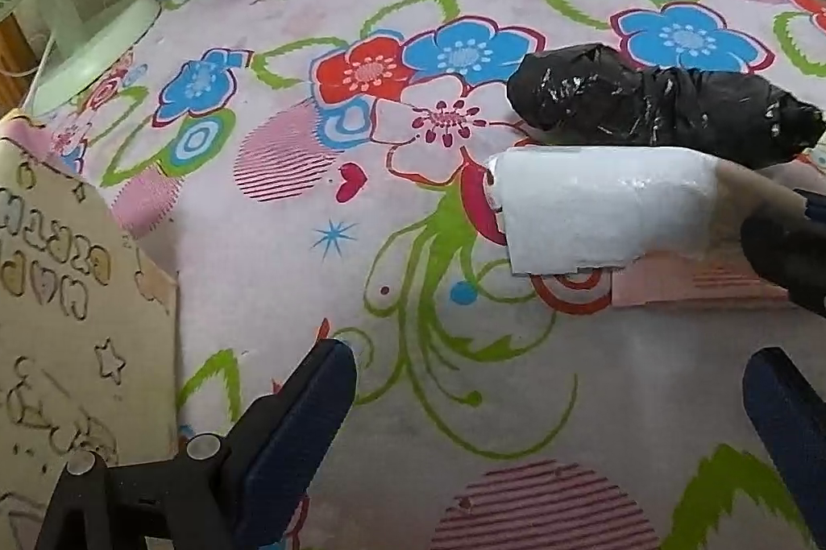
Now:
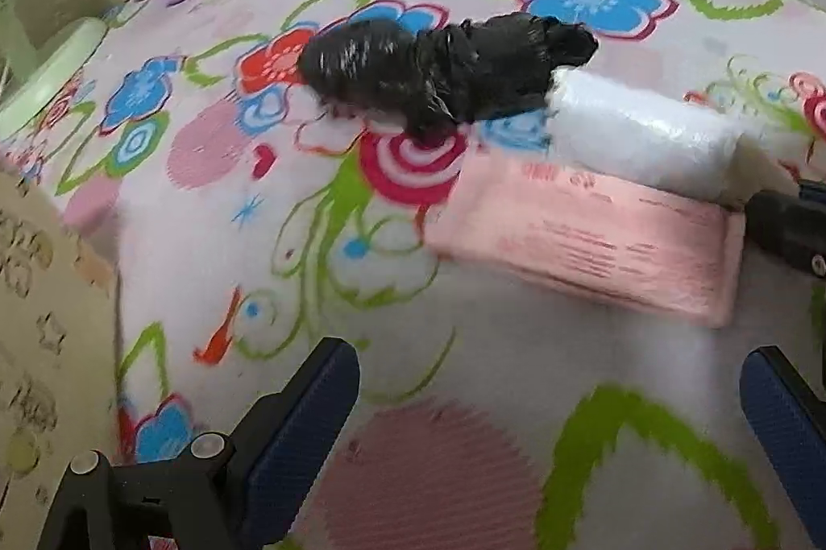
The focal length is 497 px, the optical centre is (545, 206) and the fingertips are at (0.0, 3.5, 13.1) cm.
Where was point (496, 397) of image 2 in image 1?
[616, 459]
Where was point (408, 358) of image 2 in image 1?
[527, 417]
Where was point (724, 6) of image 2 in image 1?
[817, 61]
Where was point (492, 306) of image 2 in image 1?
[613, 366]
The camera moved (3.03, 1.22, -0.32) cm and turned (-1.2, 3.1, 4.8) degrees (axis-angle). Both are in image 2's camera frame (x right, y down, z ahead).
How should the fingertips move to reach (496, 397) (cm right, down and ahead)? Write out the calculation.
In image 1: (616, 459)
Lens distortion: too large to triangulate
Depth by eye ≈ 12.2 cm
Right of the camera ≈ -1.3 cm
Down from the camera ≈ 5.0 cm
Offset = (right, down, depth) - fingertips = (-1.3, 5.0, 12.2) - (0.0, 3.5, 13.1) = (-1.3, 1.5, -0.9) cm
Between the fingers? maybe
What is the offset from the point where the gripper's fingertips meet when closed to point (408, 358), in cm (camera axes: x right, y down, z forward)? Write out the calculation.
In image 1: (527, 417)
Lens distortion: small
With the camera's turn undone = (527, 417) rotated by (1.2, -3.1, -4.8) degrees = (518, 407)
Disparity in x = 518 - 408 = 110 px
Pixels from centre = 518 - 545 = -27 px
Depth = (focal length × move right - pixels from centre × move ahead) / disparity = (497 × 3.03 - (-27) × (-0.32)) / 110 = (1505.91 - 8.64) / 110 = 1497.27 / 110 = 13.6 cm
Right of the camera ≈ -4.0 cm
Down from the camera ≈ 4.4 cm
Offset = (right, down, depth) - fingertips = (-4.0, 4.4, 13.6) - (0.0, 3.5, 13.1) = (-4.0, 0.9, 0.5) cm
Between the fingers? maybe
